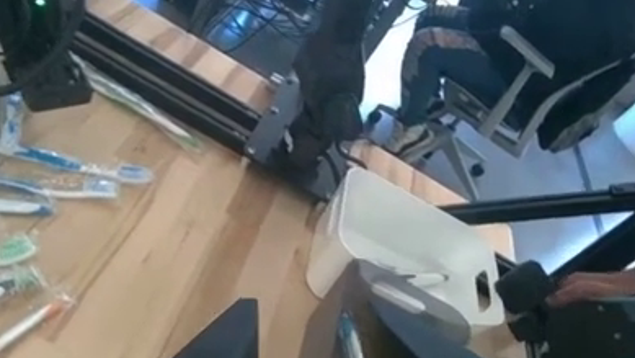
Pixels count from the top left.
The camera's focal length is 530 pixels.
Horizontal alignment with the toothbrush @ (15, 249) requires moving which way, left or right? left
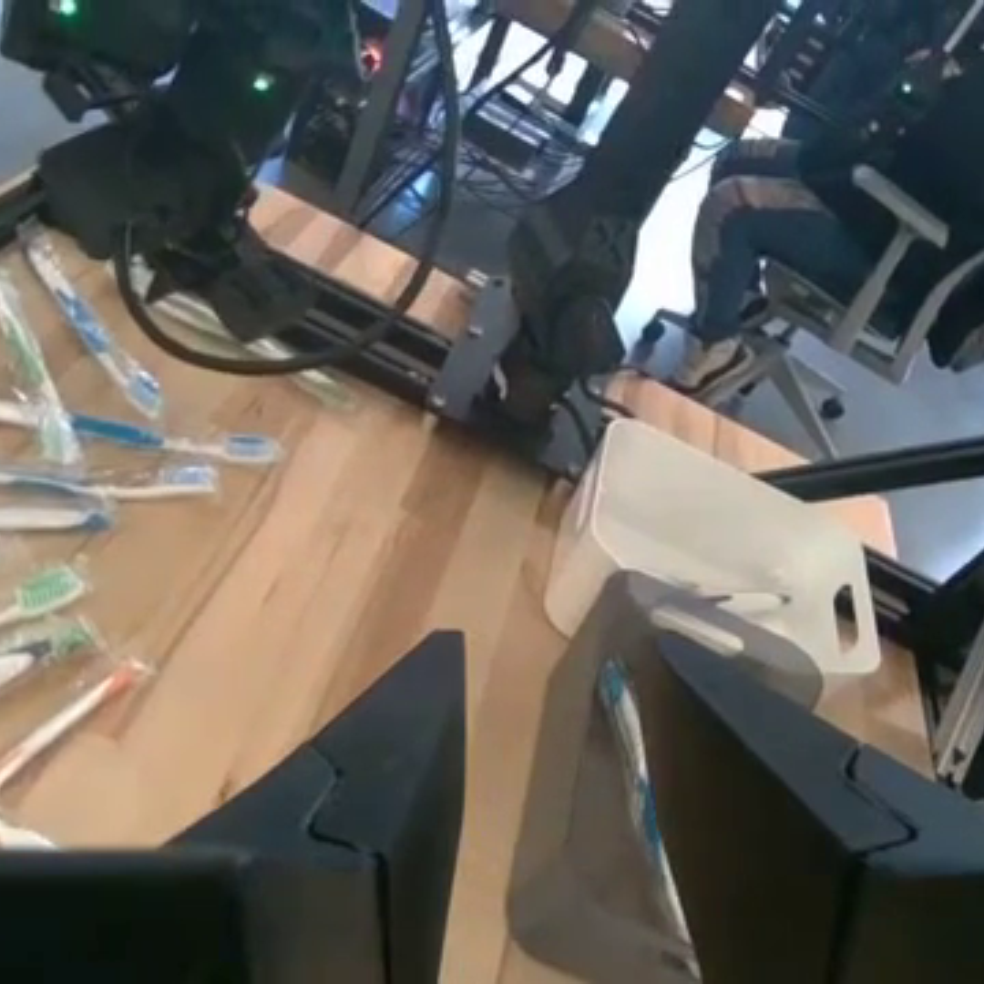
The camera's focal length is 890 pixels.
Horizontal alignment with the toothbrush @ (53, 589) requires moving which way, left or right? left
